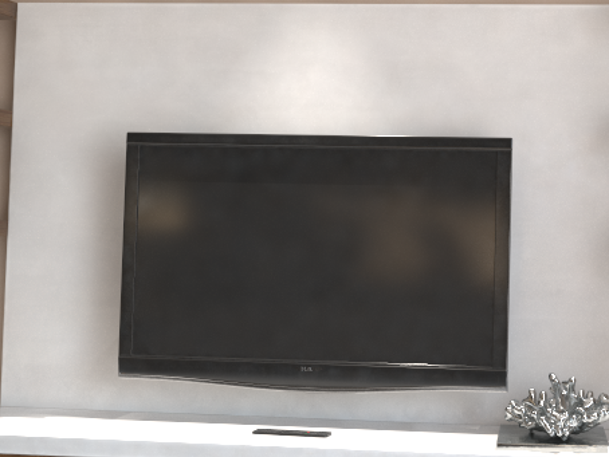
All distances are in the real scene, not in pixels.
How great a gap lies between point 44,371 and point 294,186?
0.96m

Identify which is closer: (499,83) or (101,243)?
(499,83)

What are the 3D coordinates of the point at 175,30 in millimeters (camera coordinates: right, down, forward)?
(-375, -588, 3595)

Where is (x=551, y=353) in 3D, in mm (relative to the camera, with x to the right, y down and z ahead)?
(690, 354, 3281)

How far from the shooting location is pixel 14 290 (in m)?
3.73

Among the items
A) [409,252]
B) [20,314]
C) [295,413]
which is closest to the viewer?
[409,252]

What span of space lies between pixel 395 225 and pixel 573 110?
23.7 inches

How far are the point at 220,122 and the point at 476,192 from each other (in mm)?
819

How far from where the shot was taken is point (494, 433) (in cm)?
321

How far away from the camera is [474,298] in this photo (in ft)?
10.5

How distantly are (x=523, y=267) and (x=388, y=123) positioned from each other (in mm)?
570

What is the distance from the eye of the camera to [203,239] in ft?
11.2

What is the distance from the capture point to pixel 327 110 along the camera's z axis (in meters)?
3.46

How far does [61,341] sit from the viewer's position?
3.69 metres

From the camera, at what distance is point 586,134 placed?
325 centimetres

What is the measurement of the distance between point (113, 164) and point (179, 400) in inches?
28.3

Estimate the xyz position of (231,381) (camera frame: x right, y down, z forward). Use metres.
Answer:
(-0.19, 0.42, 3.40)

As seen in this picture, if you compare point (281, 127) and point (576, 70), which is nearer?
point (576, 70)

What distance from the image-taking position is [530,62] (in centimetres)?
330

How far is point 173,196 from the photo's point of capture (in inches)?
136

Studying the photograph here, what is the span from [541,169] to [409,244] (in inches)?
17.0

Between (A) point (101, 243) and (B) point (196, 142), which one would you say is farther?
(A) point (101, 243)

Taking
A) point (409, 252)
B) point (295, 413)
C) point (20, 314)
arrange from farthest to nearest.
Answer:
point (20, 314) > point (295, 413) > point (409, 252)
